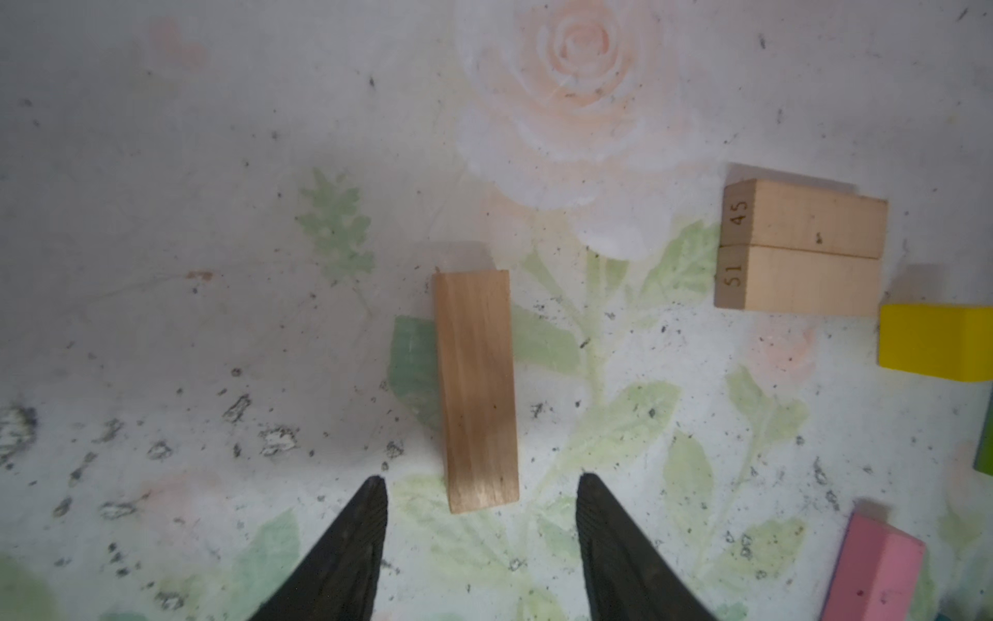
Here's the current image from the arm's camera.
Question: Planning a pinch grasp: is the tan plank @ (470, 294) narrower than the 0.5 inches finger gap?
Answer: no

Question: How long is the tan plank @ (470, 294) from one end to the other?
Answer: 2.9 inches

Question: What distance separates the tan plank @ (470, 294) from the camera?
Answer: 4.5 inches

